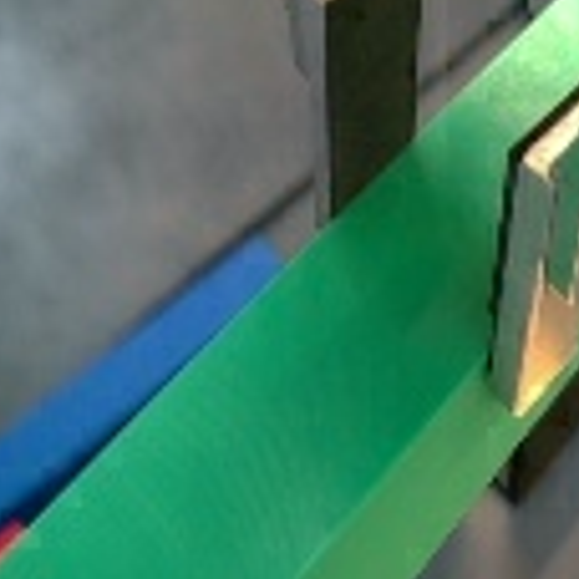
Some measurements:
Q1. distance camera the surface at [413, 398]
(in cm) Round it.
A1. 13 cm.

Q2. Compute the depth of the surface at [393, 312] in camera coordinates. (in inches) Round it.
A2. 5 in.

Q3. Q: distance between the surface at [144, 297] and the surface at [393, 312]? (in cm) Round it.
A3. 39 cm.

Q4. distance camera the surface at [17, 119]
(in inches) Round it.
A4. 19 in.

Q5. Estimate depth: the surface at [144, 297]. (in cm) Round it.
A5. 51 cm.

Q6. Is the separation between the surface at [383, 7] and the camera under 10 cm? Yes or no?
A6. No.

